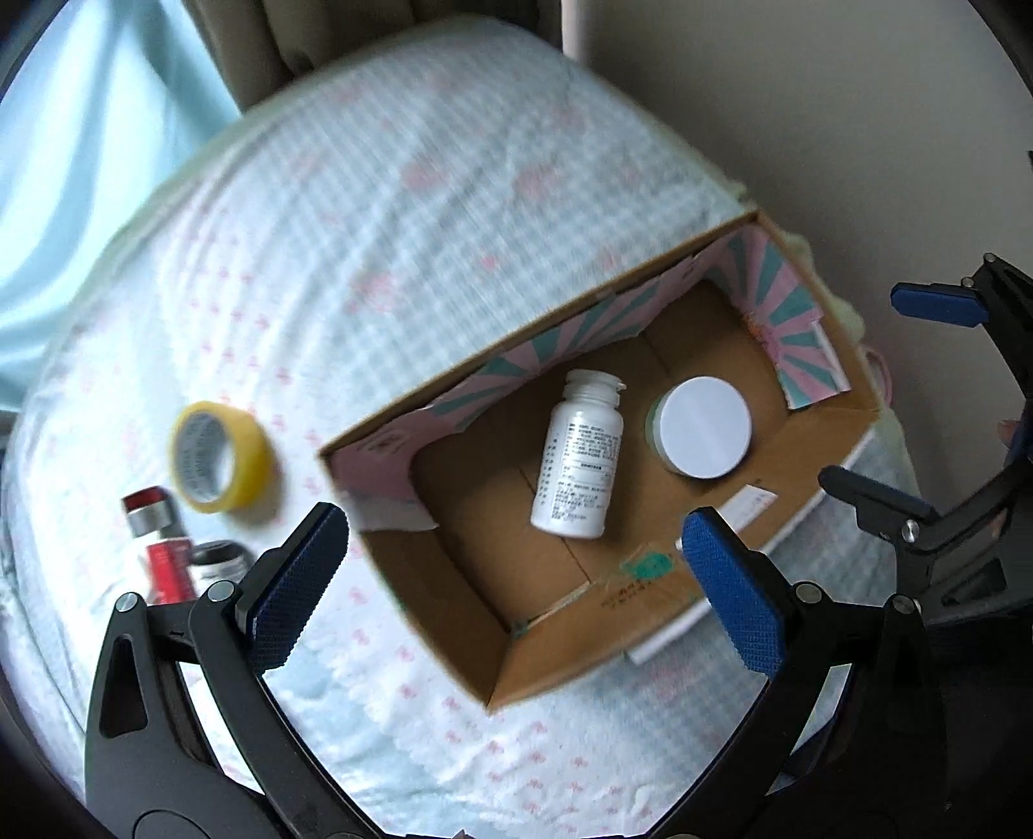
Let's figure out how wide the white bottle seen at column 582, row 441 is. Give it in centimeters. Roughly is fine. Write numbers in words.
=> five centimetres
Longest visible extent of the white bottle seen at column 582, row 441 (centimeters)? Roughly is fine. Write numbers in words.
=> eleven centimetres
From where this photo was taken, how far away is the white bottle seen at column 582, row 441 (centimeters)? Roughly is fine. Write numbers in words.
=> twenty-four centimetres
